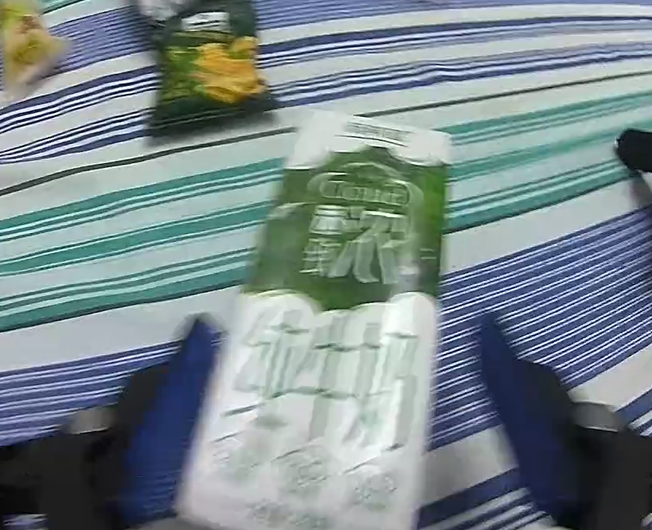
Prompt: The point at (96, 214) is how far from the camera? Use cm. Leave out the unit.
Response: 16.7

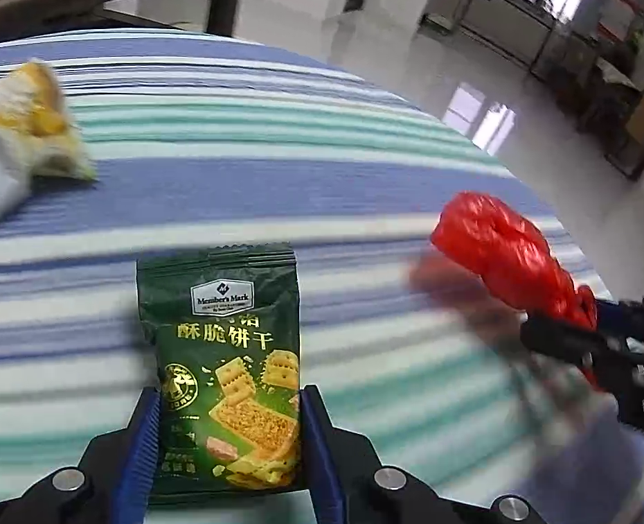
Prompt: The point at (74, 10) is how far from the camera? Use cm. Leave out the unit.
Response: 36.1

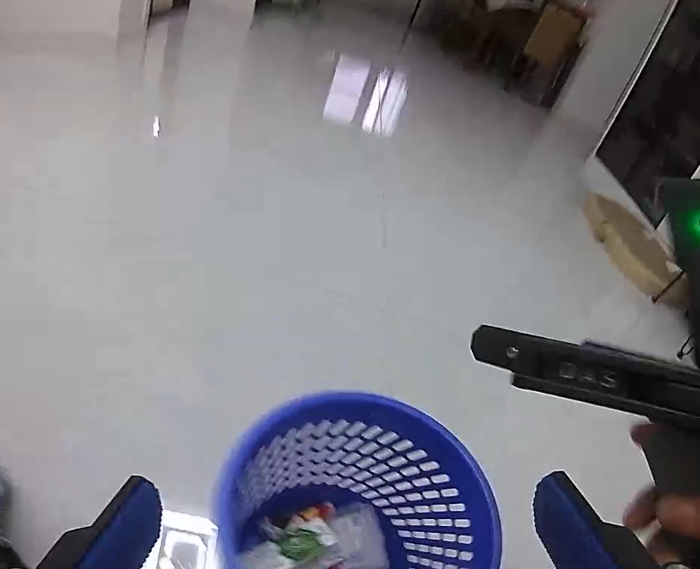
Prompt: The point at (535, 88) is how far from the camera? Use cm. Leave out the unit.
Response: 324.4

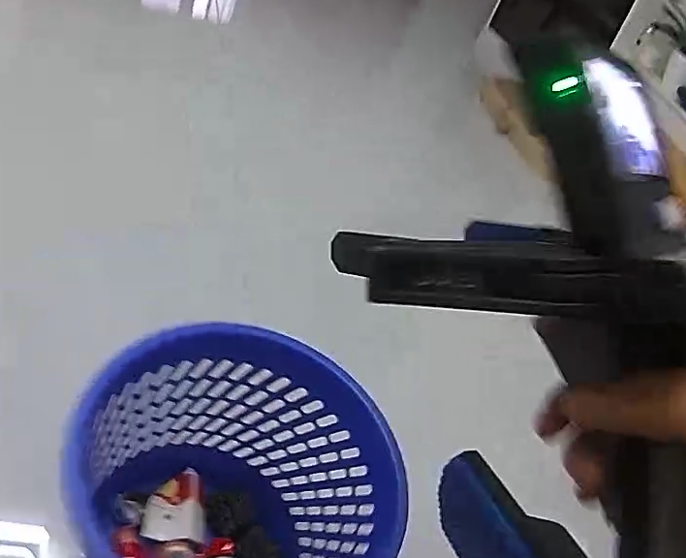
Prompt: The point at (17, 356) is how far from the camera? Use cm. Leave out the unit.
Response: 62.7

